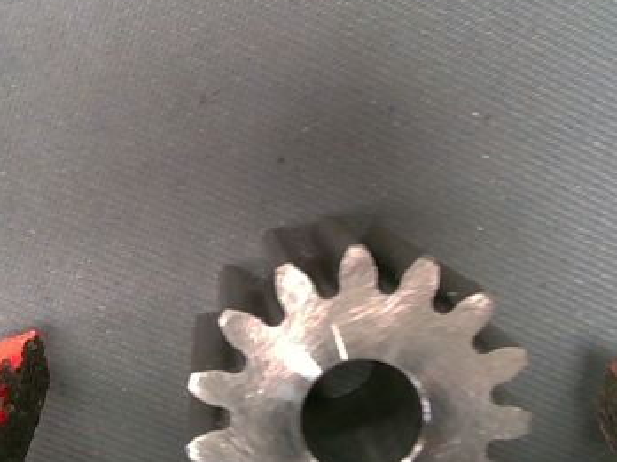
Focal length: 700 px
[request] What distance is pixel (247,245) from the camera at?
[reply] Pixel (247,245) lies at roughly 104 mm from the camera.
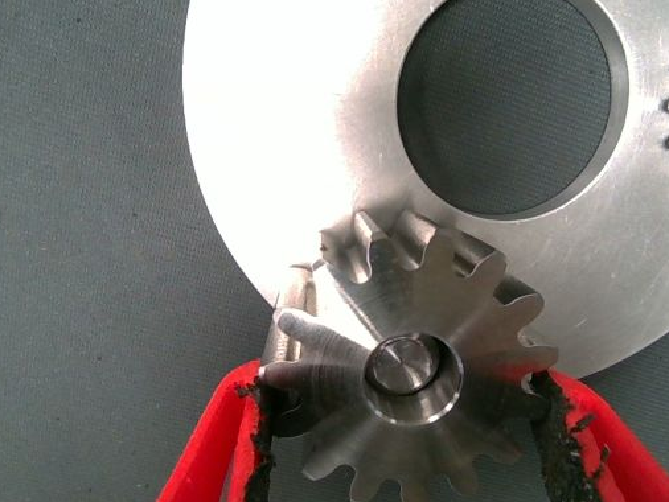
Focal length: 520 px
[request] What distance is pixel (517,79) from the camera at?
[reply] Pixel (517,79) lies at roughly 115 mm from the camera.
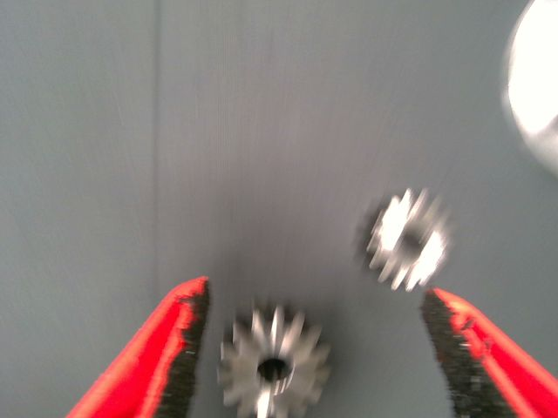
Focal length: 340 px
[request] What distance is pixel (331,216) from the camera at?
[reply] Pixel (331,216) lies at roughly 191 mm from the camera.
